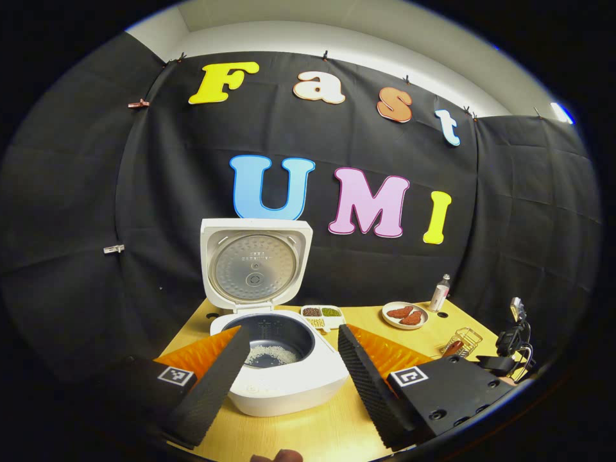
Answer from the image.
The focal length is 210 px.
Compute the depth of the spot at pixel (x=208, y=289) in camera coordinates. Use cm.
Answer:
38.7 cm
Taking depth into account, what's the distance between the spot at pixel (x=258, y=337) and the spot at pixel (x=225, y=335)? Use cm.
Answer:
41.9 cm
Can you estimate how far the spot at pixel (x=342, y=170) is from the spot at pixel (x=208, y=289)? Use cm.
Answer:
67.0 cm
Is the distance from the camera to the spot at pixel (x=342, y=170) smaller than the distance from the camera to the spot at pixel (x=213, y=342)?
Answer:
no
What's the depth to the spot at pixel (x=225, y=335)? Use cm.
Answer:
11.9 cm
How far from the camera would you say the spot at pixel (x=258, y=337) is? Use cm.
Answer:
46.0 cm
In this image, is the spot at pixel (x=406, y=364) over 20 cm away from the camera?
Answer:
no
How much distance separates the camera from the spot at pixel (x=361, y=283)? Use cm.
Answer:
87.1 cm
